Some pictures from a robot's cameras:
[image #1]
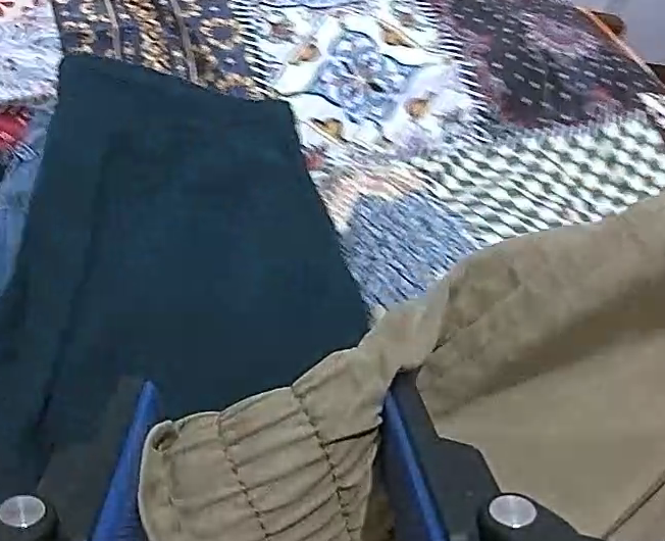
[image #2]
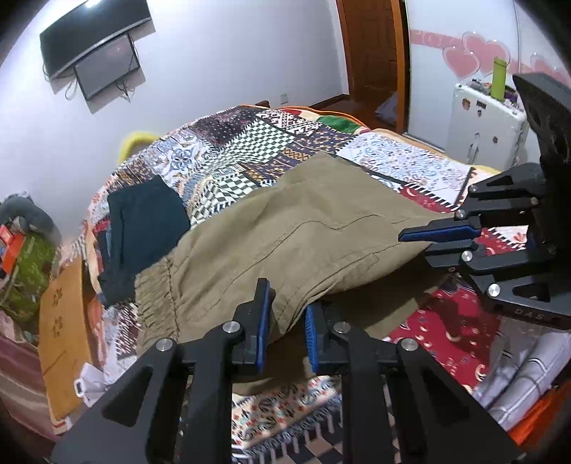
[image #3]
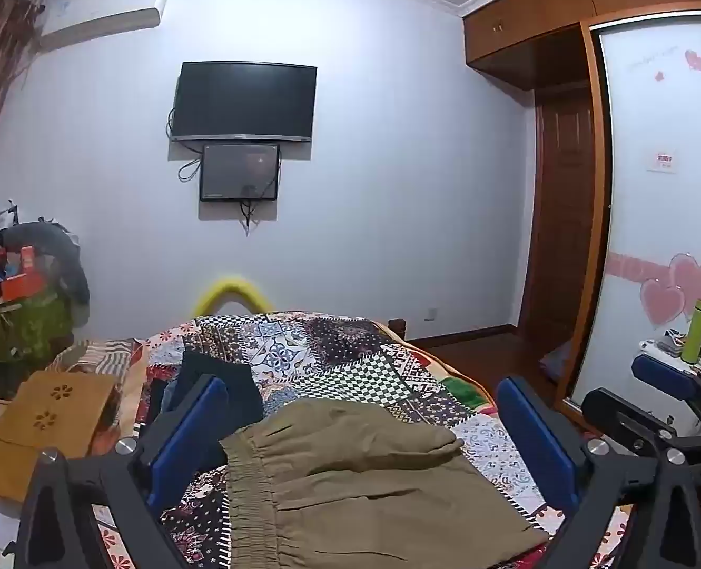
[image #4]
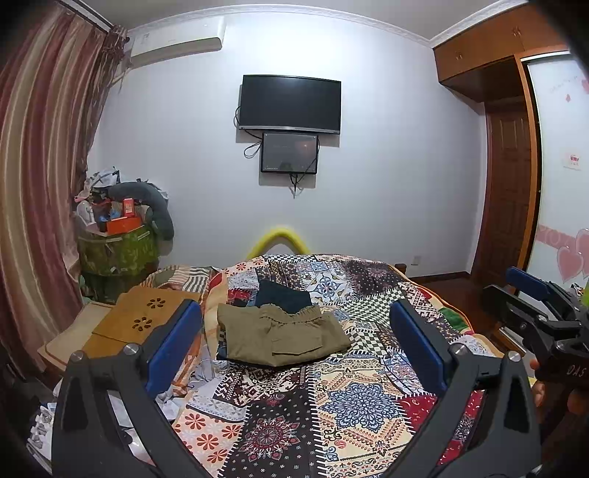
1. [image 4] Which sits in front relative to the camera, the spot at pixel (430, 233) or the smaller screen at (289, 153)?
The smaller screen at (289, 153)
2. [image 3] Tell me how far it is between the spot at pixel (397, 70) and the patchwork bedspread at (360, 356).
Approx. 1727 mm
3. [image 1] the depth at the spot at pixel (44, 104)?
Approx. 440 mm
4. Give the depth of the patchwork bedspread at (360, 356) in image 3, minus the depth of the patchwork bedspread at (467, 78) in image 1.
324 mm
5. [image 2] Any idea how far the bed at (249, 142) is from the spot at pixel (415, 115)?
Approx. 1193 mm
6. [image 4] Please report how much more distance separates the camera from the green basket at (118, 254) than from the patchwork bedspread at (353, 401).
Approx. 859 mm
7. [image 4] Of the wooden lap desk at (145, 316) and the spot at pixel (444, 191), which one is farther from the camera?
The spot at pixel (444, 191)
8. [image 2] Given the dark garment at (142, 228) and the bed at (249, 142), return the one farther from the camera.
The bed
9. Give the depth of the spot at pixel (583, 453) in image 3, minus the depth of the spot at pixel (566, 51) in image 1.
-529 mm
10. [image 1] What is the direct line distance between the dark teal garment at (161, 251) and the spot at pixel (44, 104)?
Approx. 191 mm
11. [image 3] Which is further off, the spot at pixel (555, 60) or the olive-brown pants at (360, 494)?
The spot at pixel (555, 60)
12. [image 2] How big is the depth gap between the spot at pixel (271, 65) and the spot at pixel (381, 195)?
Approx. 1138 mm
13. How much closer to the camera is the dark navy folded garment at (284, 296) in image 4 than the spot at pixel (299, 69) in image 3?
703 mm
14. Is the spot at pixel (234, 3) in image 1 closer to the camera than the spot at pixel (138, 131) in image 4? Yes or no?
Yes
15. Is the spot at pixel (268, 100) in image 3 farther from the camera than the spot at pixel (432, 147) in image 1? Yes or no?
Yes
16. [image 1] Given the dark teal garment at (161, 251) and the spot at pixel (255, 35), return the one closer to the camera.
The dark teal garment at (161, 251)
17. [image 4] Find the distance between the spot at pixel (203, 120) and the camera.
Approx. 1446 mm
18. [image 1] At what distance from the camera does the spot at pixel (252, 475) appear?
Approx. 118 mm
